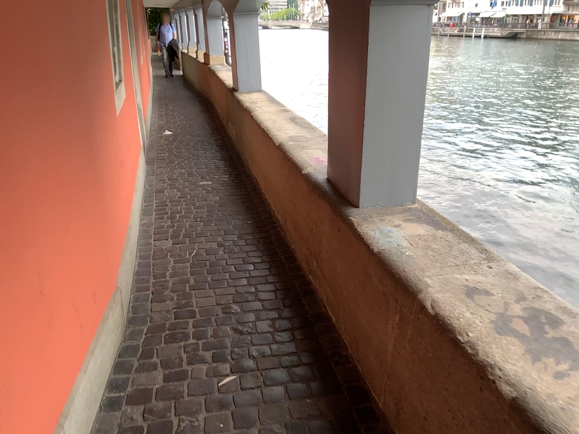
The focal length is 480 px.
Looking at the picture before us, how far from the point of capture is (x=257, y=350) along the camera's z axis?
2146 millimetres

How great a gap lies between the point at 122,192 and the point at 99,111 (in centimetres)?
66

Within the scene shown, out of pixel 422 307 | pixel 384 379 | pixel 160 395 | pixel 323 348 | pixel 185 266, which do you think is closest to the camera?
pixel 422 307

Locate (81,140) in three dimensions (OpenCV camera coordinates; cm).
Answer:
(-75, -28, 178)

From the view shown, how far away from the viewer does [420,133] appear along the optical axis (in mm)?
2090

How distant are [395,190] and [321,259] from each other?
563mm

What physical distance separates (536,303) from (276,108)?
350 cm

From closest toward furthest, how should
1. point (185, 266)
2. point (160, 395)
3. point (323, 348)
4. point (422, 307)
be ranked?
point (422, 307) < point (160, 395) < point (323, 348) < point (185, 266)

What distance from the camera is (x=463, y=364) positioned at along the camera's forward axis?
4.07ft

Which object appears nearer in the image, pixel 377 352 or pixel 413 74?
pixel 377 352

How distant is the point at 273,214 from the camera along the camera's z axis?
363cm

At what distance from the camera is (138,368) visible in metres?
2.03

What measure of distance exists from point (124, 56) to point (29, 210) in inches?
98.1

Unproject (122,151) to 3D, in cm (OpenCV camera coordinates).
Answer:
(-96, -39, 283)

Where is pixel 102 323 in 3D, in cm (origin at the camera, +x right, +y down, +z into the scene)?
(-74, 43, 195)

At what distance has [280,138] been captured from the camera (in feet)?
11.3

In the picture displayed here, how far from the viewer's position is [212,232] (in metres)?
3.39

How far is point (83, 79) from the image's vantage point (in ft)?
6.03

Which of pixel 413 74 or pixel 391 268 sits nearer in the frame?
pixel 391 268

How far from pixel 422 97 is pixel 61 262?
154 centimetres

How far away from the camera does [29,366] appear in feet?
4.29

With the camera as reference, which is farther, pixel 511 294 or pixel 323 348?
pixel 323 348

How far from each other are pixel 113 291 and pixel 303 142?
1686mm
